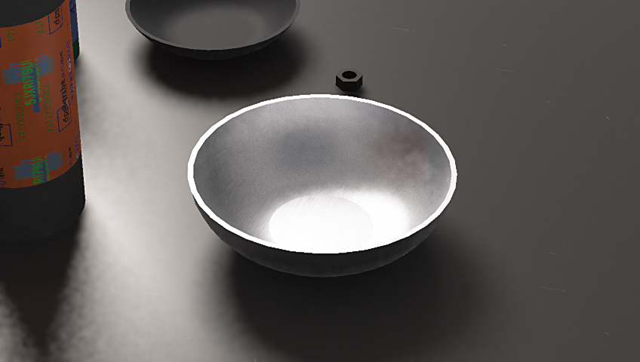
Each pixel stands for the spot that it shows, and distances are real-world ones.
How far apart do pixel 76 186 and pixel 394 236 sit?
0.195m

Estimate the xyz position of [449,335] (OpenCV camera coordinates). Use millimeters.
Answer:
(73, 88, 966)

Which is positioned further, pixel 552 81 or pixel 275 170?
pixel 552 81

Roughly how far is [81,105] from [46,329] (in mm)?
228

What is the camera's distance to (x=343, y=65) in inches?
46.93

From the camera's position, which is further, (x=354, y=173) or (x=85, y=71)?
(x=85, y=71)

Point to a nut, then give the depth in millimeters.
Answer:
(349, 80), 1162 millimeters

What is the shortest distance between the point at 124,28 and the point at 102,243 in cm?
24.9

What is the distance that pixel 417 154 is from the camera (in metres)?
1.055

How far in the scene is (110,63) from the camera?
3.905ft

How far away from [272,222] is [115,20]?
269mm

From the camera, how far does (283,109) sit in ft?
3.523

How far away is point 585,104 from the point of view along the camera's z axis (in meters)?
1.157

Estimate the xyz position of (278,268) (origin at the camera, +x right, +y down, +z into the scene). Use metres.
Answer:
(-0.024, 0.050, 0.974)

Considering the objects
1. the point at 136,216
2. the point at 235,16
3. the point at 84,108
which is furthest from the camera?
the point at 235,16

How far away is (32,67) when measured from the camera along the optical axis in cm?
96.2

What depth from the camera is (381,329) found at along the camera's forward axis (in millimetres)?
969

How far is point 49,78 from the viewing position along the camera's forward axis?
3.197ft
